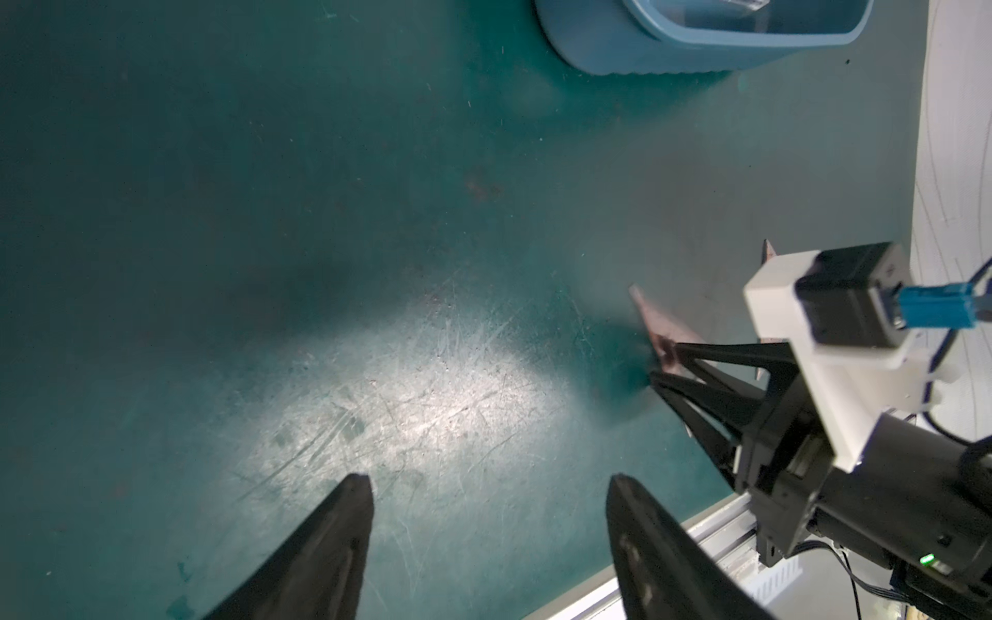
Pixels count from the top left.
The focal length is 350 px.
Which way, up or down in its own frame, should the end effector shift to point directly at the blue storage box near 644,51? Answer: Up
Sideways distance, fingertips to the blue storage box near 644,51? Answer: Right by 7.8 cm
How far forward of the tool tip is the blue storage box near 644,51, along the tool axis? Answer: 15.0 cm
